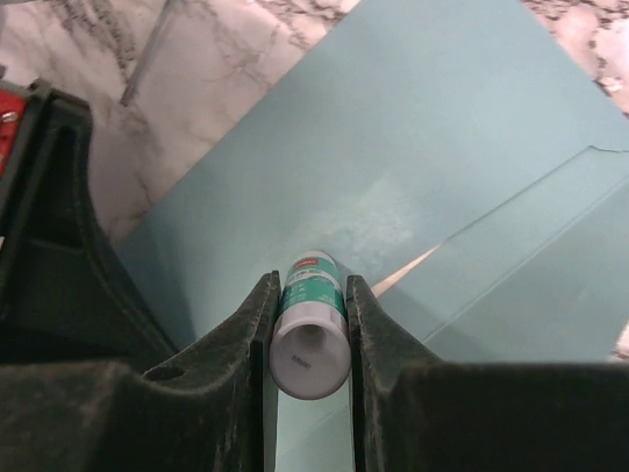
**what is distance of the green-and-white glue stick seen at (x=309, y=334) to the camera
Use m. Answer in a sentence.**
The estimated depth of the green-and-white glue stick seen at (x=309, y=334) from the camera is 0.109m.

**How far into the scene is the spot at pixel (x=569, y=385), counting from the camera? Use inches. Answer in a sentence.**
Measured from the camera, the spot at pixel (x=569, y=385) is 1.3in away.

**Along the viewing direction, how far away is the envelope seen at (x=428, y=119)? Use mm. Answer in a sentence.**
The envelope seen at (x=428, y=119) appears at a camera distance of 163mm.

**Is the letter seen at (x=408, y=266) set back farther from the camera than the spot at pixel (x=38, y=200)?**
Yes.

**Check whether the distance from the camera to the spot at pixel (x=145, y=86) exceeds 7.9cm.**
Yes.

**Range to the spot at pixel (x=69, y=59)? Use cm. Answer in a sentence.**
The estimated depth of the spot at pixel (x=69, y=59) from the camera is 19.6cm.

